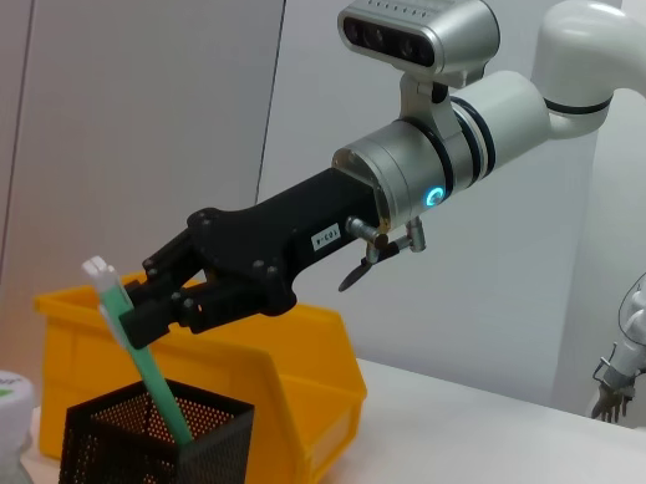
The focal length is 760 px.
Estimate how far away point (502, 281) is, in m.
0.897
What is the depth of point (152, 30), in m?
0.707
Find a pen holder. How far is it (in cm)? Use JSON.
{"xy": [117, 439], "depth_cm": 38.0}
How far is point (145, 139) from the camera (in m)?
0.726
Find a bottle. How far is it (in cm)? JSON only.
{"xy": [23, 396], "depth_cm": 23.6}
